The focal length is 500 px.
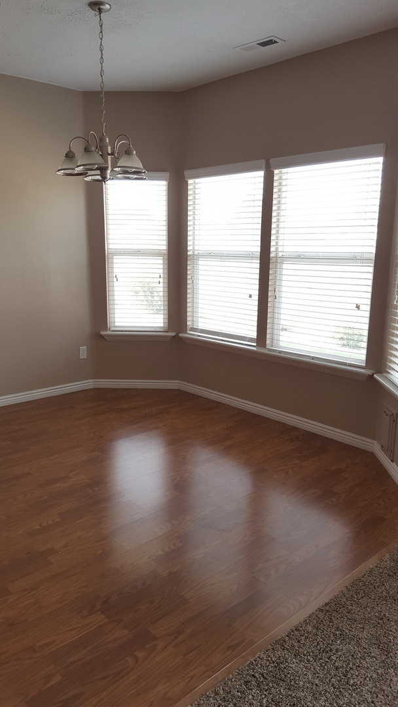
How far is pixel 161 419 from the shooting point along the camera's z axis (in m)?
4.29

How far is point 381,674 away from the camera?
1743 mm

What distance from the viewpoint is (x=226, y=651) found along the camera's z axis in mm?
1847

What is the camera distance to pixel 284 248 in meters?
4.03

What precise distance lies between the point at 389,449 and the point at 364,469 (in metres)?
0.21

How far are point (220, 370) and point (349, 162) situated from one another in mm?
2123

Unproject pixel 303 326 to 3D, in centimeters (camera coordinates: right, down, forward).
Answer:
(82, -21, 396)

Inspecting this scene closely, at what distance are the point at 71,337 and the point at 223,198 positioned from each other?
199 centimetres

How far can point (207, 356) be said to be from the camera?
4867mm

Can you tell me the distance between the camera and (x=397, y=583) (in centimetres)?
223

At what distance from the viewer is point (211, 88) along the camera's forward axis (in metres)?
4.40

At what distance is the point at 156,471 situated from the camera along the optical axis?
3.31 meters

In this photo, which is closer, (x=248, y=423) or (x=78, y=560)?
(x=78, y=560)

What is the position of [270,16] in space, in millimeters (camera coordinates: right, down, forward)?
(433, -2059, 3078)

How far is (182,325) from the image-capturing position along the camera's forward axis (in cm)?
503

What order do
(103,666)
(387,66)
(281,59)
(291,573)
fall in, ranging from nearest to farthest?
(103,666) < (291,573) < (387,66) < (281,59)

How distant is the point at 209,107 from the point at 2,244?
2183mm

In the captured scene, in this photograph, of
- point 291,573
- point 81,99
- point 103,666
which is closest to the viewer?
point 103,666

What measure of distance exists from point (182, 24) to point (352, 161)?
4.67ft

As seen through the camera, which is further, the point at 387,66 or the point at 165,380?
the point at 165,380

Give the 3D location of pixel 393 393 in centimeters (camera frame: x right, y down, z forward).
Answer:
(121, 25, 312)

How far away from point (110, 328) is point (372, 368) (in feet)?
8.62

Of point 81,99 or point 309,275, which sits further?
point 81,99
